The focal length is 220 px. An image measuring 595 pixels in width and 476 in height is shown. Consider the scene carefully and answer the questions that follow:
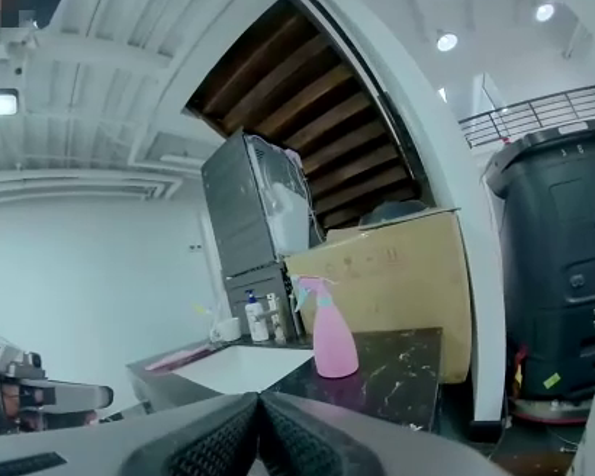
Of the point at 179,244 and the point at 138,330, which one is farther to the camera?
the point at 179,244

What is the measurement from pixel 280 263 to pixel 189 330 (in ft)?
6.719

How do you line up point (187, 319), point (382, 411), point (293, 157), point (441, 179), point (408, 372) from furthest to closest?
point (187, 319) → point (293, 157) → point (441, 179) → point (408, 372) → point (382, 411)

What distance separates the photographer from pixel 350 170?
7.658ft

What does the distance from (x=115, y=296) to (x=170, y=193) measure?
151.1 cm

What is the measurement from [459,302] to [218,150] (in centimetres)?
148.4

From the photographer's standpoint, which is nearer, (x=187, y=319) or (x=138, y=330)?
(x=138, y=330)

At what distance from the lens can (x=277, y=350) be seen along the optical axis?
623 mm

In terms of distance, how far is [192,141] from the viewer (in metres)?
2.276

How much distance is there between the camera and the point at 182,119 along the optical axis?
1.779 meters

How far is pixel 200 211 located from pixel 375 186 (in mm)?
2371

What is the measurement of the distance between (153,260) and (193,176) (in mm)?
1195

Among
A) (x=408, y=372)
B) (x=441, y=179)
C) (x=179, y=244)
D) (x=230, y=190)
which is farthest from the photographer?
(x=179, y=244)

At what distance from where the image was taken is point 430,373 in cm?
29.8

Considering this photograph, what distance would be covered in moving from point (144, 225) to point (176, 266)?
0.672 meters

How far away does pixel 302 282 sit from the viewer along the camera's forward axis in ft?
1.415

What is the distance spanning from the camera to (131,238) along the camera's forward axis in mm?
2211

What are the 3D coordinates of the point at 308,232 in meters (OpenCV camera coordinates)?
(0.068, -0.032, 1.373)

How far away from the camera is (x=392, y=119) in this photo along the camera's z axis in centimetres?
207.3

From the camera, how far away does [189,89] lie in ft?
4.954

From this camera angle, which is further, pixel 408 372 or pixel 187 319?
pixel 187 319

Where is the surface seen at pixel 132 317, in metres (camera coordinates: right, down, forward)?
(-1.834, 0.828, 1.917)

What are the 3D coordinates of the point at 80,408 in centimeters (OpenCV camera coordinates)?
(-22.2, 16.7, 11.4)
